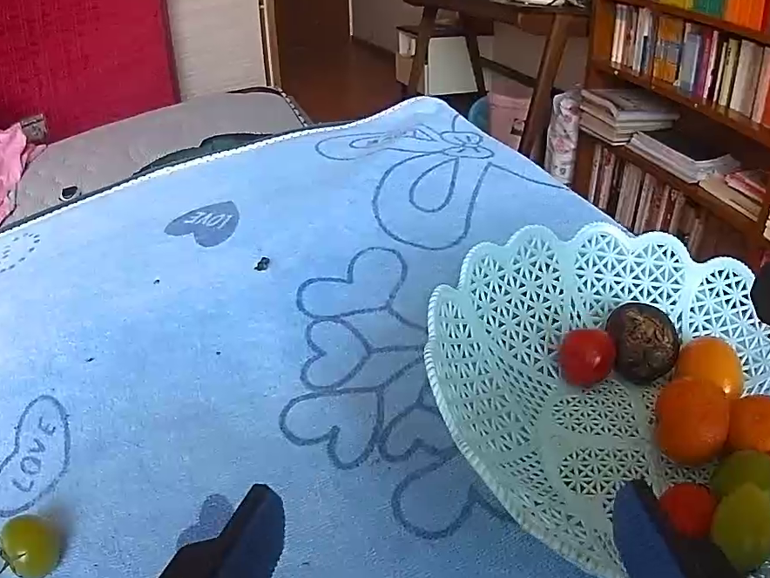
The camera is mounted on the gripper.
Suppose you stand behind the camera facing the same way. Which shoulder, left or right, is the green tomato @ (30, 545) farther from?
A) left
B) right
B
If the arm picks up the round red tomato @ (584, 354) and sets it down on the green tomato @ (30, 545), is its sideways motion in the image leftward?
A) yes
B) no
A
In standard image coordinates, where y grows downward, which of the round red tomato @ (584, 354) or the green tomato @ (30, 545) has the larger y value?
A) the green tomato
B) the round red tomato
A
